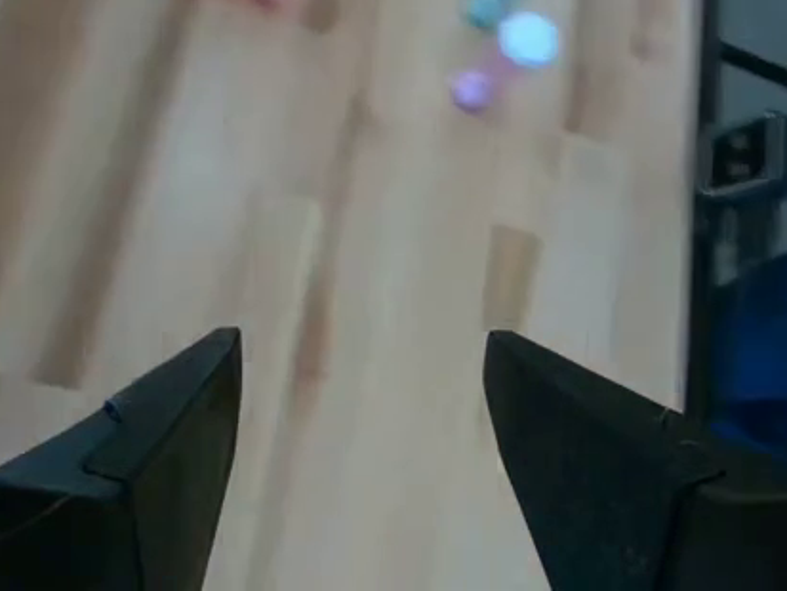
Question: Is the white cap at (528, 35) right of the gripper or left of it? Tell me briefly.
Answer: The answer is right.

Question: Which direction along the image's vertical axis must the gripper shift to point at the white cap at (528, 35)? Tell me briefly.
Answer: Up, in its own frame.

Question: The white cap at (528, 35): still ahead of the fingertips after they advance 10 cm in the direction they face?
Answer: Yes.

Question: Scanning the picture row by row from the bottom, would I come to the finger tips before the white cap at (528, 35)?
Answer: Yes.

